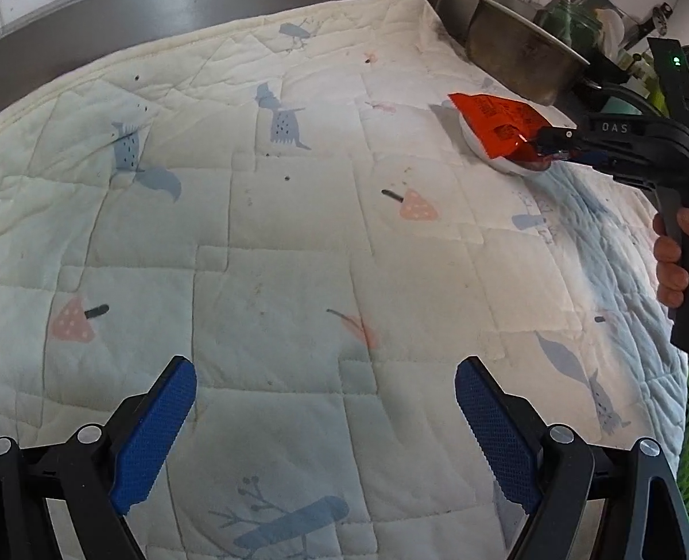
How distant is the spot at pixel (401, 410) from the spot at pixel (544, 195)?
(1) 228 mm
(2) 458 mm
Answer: (1) 228 mm
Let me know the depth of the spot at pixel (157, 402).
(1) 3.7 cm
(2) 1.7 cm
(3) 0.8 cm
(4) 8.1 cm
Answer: (4) 8.1 cm
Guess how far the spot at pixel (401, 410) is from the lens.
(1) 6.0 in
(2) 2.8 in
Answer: (1) 6.0 in
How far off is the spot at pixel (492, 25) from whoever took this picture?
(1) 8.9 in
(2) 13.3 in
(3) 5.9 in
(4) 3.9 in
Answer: (2) 13.3 in
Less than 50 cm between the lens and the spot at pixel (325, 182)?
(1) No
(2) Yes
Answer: (2) Yes
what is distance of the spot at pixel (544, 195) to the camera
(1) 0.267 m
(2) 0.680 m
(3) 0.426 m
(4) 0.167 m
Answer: (1) 0.267 m
